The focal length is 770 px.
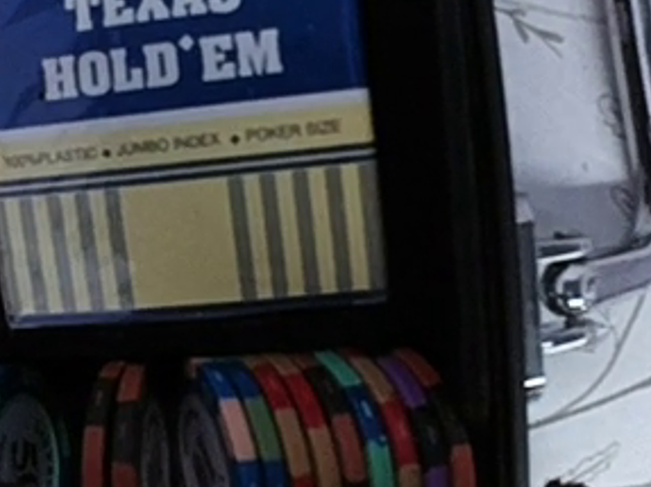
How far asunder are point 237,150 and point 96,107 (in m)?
0.024

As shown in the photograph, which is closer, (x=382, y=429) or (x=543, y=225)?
(x=382, y=429)

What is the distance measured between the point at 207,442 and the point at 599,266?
0.069 m

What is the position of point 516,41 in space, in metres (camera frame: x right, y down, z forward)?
(0.037, -0.038, 0.141)

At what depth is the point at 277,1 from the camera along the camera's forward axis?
0.375ft

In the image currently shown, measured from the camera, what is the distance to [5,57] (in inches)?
4.62

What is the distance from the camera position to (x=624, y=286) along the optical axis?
0.126 m

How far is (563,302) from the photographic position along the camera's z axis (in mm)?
122

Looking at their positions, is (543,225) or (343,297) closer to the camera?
(343,297)

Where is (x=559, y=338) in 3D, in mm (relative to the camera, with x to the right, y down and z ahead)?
(38, 16, 122)

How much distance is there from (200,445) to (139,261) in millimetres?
31

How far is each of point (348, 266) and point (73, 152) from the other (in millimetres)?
48

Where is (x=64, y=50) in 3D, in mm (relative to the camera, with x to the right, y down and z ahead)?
(-42, -30, 117)

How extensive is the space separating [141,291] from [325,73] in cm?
4.6

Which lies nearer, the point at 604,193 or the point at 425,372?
the point at 425,372

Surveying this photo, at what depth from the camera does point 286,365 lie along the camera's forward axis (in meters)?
0.122

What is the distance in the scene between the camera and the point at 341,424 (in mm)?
113

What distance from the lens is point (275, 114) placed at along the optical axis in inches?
4.63

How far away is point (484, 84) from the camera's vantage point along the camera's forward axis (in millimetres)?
109

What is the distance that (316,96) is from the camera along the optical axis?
0.117 meters
